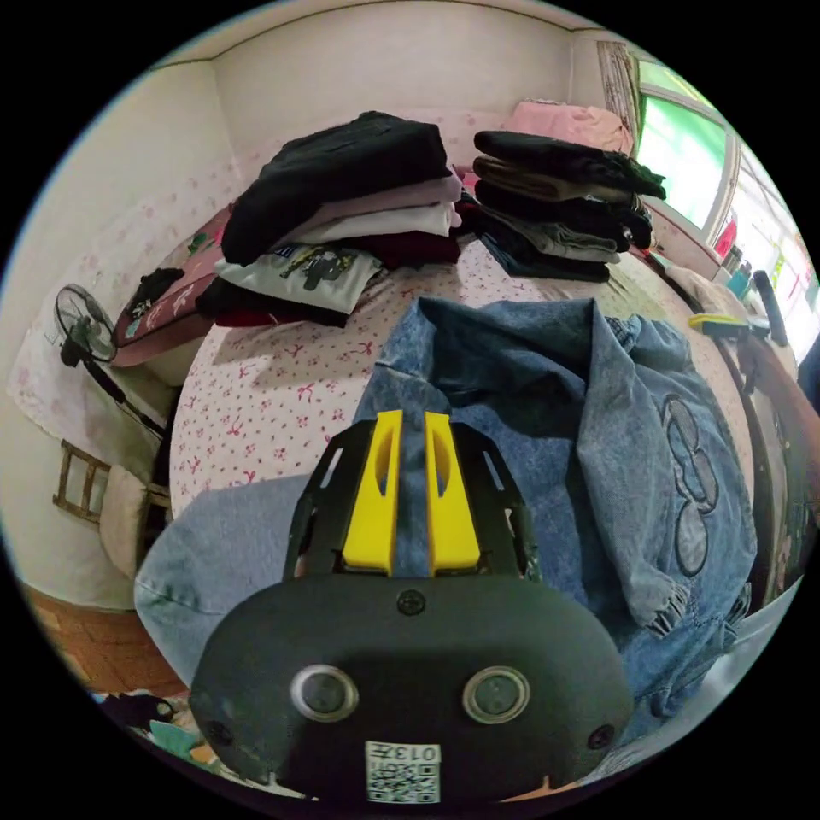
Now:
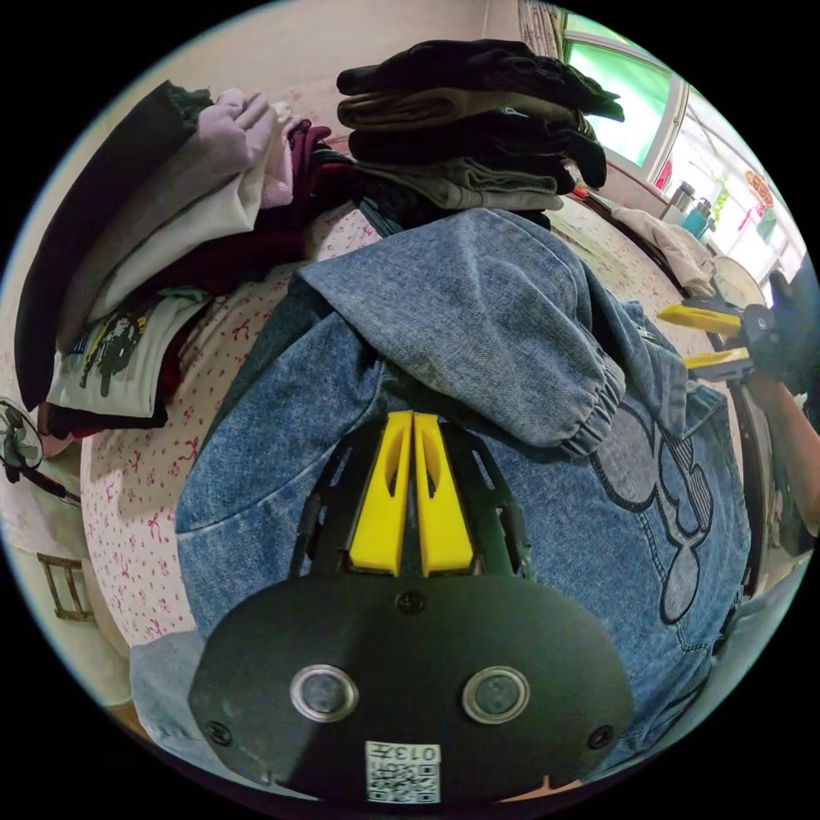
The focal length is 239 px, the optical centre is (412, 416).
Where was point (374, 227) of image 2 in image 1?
[493, 255]
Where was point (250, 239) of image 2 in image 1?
[432, 240]
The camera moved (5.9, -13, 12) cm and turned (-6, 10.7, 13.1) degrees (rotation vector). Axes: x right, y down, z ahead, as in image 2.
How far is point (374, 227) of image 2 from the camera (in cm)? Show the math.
In image 1: (493, 255)
Lens distortion: too large to triangulate
Estimated depth ≈ 26.3 cm
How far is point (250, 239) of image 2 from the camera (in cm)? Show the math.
In image 1: (432, 240)
Lens distortion: too large to triangulate
Estimated depth ≈ 15.2 cm
